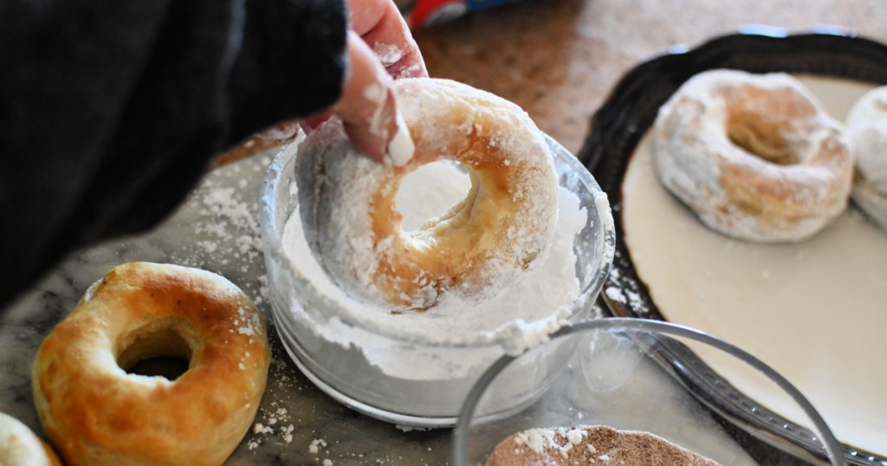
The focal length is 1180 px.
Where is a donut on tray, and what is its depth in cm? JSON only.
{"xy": [753, 155], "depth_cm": 55.9}
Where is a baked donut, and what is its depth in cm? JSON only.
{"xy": [446, 238], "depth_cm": 40.3}
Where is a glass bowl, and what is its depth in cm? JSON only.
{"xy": [638, 403], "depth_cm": 42.3}
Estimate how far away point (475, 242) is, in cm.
39.8
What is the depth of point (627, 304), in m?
0.474
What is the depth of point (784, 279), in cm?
50.9
